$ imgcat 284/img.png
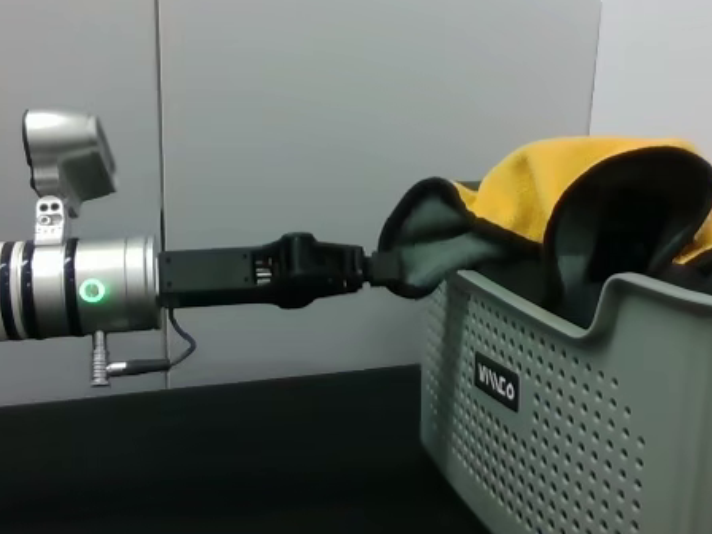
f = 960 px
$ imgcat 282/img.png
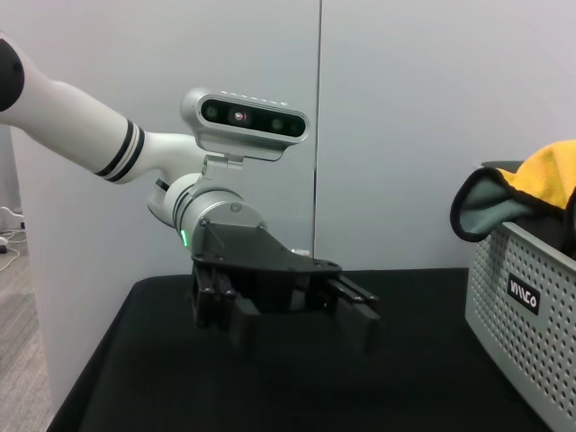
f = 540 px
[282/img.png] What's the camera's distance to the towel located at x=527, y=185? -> 51.1 centimetres
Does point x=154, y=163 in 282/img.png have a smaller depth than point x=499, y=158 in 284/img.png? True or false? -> true
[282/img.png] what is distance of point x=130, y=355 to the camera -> 55.3 centimetres
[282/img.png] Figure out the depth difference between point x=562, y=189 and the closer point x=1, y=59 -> 12.2 centimetres
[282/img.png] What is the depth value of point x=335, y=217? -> 79.0 centimetres
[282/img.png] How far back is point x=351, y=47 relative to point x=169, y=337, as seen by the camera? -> 12.7 centimetres
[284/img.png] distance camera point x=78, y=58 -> 72.8 centimetres
